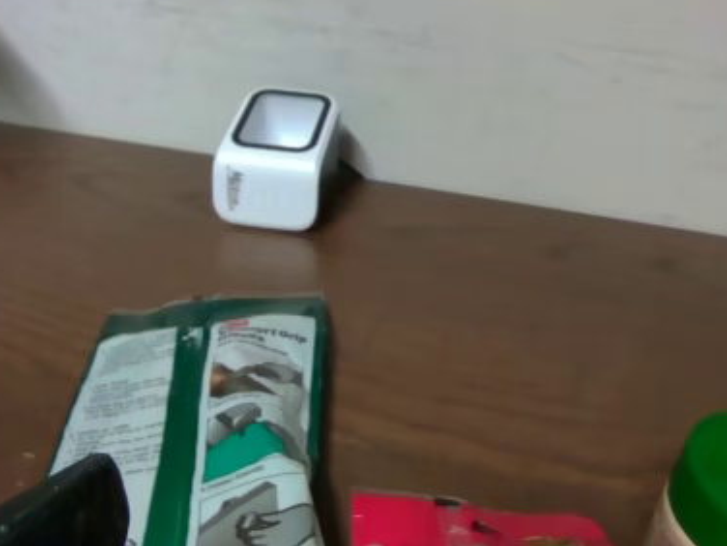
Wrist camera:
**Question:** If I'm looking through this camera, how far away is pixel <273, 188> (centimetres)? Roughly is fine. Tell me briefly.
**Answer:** Approximately 52 centimetres.

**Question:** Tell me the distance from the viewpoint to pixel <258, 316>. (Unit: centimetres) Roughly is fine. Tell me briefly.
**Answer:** Looks like 39 centimetres.

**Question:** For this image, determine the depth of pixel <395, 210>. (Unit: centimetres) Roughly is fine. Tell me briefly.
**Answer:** Roughly 58 centimetres.

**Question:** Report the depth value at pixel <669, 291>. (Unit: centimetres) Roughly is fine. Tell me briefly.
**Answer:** About 47 centimetres from the camera.

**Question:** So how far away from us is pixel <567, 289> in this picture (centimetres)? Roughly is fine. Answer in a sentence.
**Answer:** I'd say 47 centimetres.

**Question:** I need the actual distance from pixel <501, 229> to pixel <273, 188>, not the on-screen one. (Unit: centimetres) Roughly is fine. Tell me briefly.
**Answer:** Around 20 centimetres.

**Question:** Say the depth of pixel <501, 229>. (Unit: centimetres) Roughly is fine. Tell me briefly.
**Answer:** About 55 centimetres.

